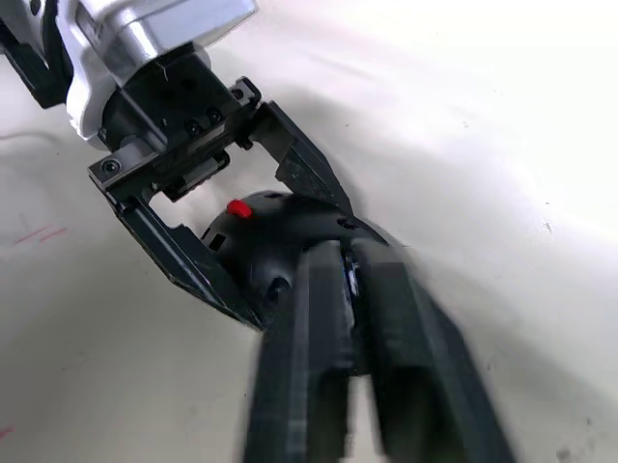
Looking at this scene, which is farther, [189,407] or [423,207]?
[423,207]

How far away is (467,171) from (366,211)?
0.206 feet

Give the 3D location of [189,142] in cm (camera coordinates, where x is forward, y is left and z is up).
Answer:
(14.9, 4.6, 3.3)

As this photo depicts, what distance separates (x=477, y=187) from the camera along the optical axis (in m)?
0.197

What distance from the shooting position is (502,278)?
160mm

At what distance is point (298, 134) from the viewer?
180mm

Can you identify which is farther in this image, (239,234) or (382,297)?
(239,234)

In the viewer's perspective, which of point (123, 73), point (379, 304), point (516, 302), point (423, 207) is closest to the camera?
point (379, 304)

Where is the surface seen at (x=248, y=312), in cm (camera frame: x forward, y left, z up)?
(14.5, 2.3, -3.2)

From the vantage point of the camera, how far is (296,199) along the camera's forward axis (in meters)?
0.174

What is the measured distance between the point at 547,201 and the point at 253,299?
0.149 m

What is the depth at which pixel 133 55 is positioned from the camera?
11.0 centimetres

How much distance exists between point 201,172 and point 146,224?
0.046 m

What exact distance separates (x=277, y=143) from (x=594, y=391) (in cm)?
15.9

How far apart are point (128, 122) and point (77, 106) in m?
0.021

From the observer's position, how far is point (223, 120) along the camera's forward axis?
155 mm

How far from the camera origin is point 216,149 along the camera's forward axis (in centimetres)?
17.9

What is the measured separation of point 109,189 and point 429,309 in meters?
0.124

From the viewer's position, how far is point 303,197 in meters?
0.178

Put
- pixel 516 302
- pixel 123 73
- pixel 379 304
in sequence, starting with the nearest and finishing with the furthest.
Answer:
pixel 379 304, pixel 123 73, pixel 516 302

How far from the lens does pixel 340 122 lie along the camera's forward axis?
25.6 centimetres

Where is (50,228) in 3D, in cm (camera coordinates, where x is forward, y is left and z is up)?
(22.8, 15.6, -0.1)
